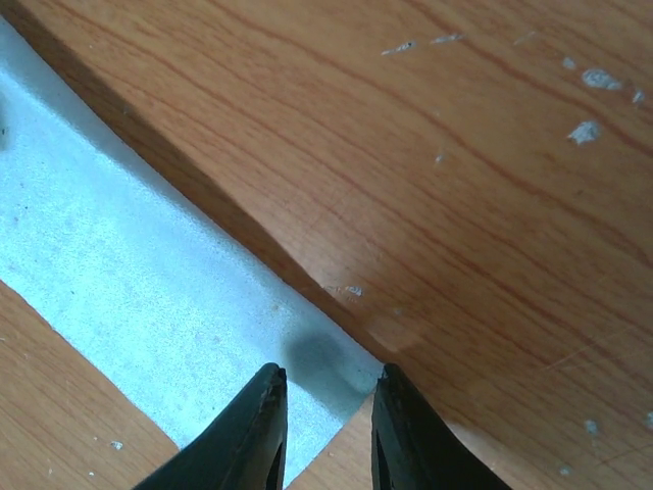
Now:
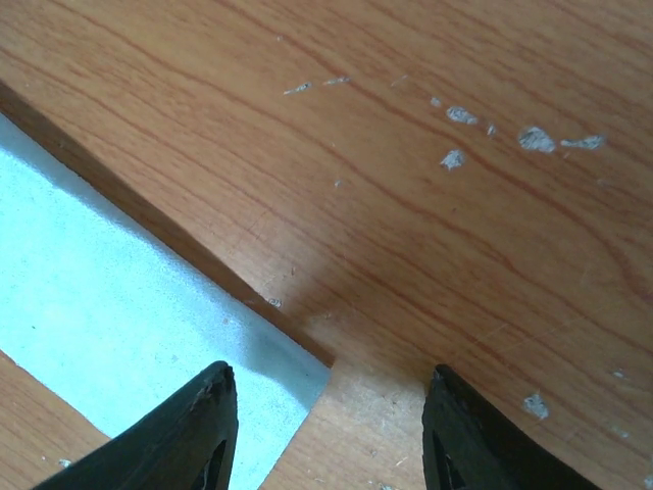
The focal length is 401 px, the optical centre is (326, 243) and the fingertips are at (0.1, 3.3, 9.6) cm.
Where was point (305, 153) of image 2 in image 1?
[403, 123]
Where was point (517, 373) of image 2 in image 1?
[642, 383]
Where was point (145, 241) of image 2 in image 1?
[192, 217]
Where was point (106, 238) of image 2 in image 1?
[150, 210]
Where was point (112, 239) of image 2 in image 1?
[156, 211]
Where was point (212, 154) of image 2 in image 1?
[293, 123]
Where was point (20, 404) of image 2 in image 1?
[74, 383]
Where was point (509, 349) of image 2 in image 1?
[634, 355]
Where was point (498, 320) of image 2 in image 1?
[623, 321]
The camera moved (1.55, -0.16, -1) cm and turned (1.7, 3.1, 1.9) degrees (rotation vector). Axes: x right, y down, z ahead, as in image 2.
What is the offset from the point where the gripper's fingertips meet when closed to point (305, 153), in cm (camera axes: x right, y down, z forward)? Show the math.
Same point in image 1: (403, 123)
Lens distortion: small
Corrected for the turn = (403, 123) rotated by (-1.7, -3.1, -1.9) degrees = (376, 135)
Disparity in x = 376 - 305 = 71 px
Pixels from centre = 376 - 326 = 50 px
Depth = (focal length · move right - pixels from centre · move ahead) / disparity = (401 · 1.55 - 50 · (-1)) / 71 = (621.55 - (-50)) / 71 = 671.55 / 71 = 9.5 cm
Right of the camera = (x - centre x) · depth / focal length = (305 - 326) · 9.5 / 401 = -0.5 cm
Down from the camera = (y - centre y) · depth / focal length = (153 - 243) · 9.5 / 401 = -2.1 cm
From the fingertips = (right, down, depth) - fingertips = (-0.5, -2.1, 9.5) - (0.1, 3.3, 9.6) = (-0.6, -5.4, -0.1) cm
Would the fingertips close on that exact spot? no
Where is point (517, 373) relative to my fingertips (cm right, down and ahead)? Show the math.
Same point in image 1: (642, 383)
Lens distortion: small
Corrected for the turn = (642, 383) rotated by (-1.7, -3.1, -1.9) degrees = (616, 381)
Disparity in x = 616 - 517 = 99 px
Pixels from centre = 616 - 326 = 290 px
Depth = (focal length · move right - pixels from centre · move ahead) / disparity = (401 · 1.55 - 290 · (-1)) / 99 = (621.55 - (-290)) / 99 = 911.55 / 99 = 9.2 cm
Right of the camera = (x - centre x) · depth / focal length = (517 - 326) · 9.2 / 401 = 4.4 cm
Down from the camera = (y - centre y) · depth / focal length = (373 - 243) · 9.2 / 401 = 3.0 cm
From the fingertips = (right, down, depth) - fingertips = (4.4, 3.0, 9.2) - (0.1, 3.3, 9.6) = (4.3, -0.3, -0.4) cm
Would the fingertips close on that exact spot? maybe
